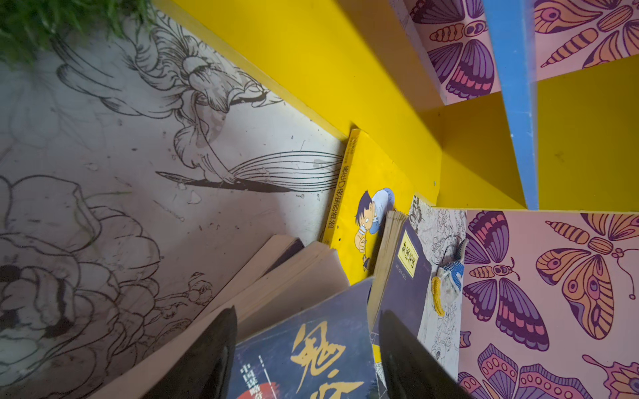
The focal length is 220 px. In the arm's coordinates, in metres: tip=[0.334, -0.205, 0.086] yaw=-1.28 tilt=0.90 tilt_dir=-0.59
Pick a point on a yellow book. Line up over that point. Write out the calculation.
Yellow book: at (373, 190)
Going straight down, the gripper lands at: (257, 299)
Offset right in the picture ≈ 0.157 m
Offset up in the picture ≈ 0.064 m
Picture right, in the arm's axes = (cos(yaw), sin(yaw)) = (cos(-1.28), sin(-1.28)) = (0.287, -0.958)
Picture up, in the arm's axes = (-sin(yaw), cos(yaw)) = (0.958, 0.287)
Move = offset right * picture right + offset up * picture up = 0.157 * (0.287, -0.958) + 0.064 * (0.958, 0.287) = (0.106, -0.132) m
Goal = tip + move = (0.334, -0.205) + (0.106, -0.132) = (0.440, -0.337) m
Length of the move = sqrt(0.106^2 + (-0.132)^2) = 0.169 m
Lined up to begin with (within 0.02 m)? 0.169 >= 0.02, so no
